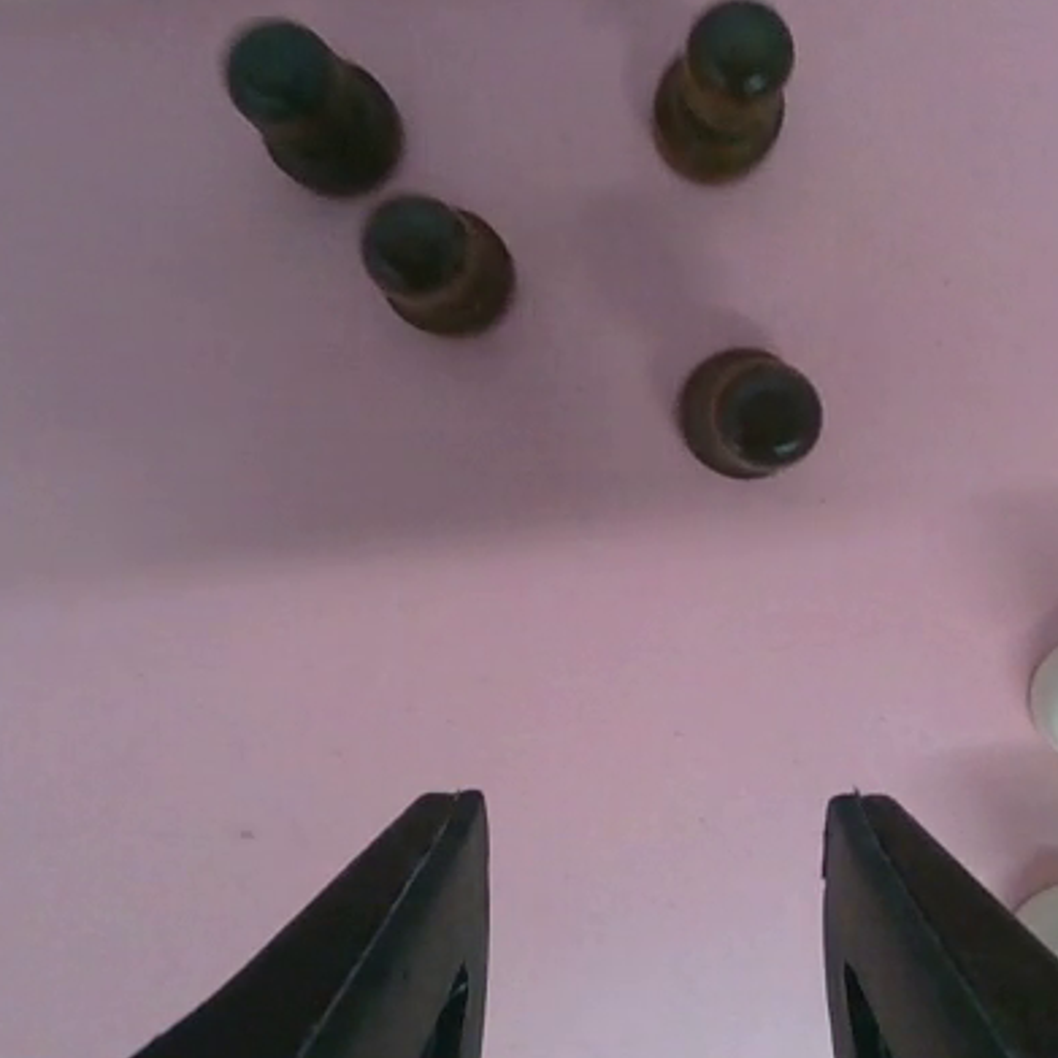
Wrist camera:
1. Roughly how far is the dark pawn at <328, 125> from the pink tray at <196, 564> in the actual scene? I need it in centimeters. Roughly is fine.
6
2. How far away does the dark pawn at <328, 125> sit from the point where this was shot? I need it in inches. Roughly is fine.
4
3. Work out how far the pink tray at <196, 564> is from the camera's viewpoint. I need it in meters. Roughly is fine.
0.13
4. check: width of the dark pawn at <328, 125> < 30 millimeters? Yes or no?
yes
